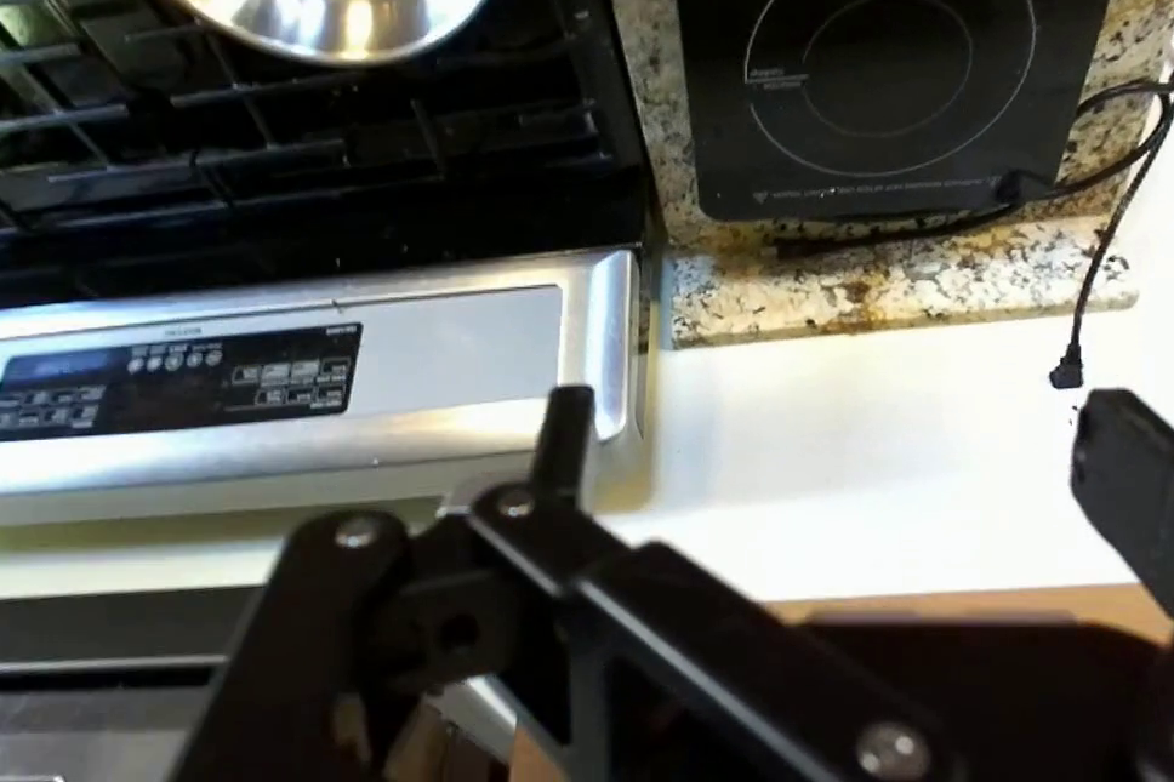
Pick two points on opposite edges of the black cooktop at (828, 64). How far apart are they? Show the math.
Real size: about 28.9 cm
Edge pixels: (687, 64), (1088, 64)
Size in pixels = 1088 - 687 = 401 px
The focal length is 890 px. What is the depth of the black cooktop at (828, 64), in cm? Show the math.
Distance from the camera = focal length * real size / size in pixels = 890 * 28.9 / 401 = 64.1 cm
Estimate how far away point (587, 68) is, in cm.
70.6
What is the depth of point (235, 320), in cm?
72.8
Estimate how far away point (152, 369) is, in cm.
71.6
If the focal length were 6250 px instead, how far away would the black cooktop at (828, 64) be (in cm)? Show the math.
Distance from the camera = focal length * real size / size in pixels = 6250 * 28.9 / 401 = 450.4 cm
